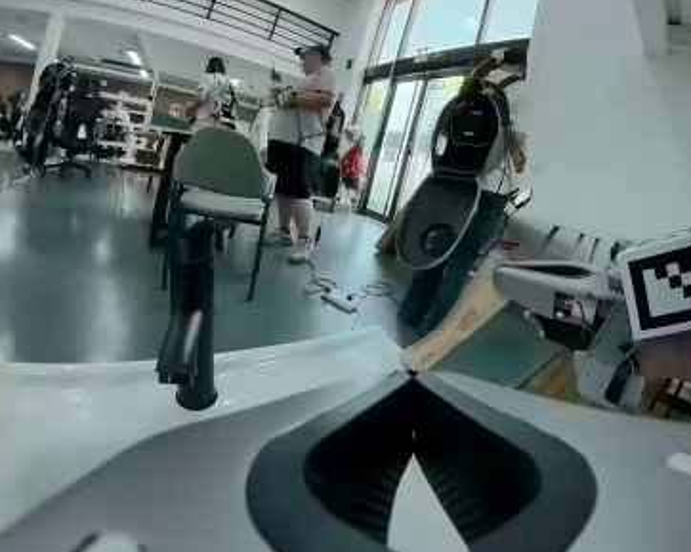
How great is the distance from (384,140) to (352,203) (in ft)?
3.937

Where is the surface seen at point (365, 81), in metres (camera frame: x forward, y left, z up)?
(4.728, -0.247, 3.683)

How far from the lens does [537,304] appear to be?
21.7 cm

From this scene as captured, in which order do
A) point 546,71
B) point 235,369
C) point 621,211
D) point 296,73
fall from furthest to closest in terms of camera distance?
point 296,73 > point 546,71 > point 621,211 > point 235,369

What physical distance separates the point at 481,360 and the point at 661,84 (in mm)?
2528

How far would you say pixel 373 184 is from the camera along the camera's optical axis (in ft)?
15.254

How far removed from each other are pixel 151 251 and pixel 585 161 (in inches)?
129.39

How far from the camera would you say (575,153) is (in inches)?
69.74

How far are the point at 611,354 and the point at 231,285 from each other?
66.17 inches

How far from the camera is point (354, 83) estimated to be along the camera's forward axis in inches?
186.67

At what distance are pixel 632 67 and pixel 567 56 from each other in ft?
2.073

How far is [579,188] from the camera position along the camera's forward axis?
5.878ft

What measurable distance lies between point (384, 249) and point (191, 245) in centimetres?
267.9

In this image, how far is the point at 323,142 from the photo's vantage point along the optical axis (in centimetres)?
199.4

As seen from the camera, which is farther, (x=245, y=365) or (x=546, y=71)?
(x=546, y=71)

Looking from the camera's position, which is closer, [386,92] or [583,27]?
[583,27]

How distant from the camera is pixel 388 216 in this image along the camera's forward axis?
436.0cm

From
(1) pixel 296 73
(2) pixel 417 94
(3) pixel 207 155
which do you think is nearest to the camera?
(3) pixel 207 155

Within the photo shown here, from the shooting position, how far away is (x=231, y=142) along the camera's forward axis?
1.128 meters

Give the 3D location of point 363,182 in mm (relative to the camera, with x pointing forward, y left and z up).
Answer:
(4652, -271, 1560)

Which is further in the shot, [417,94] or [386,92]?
[386,92]

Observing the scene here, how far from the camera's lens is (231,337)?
122.2 centimetres

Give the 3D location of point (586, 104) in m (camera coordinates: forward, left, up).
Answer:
(1.603, -2.000, 1.422)
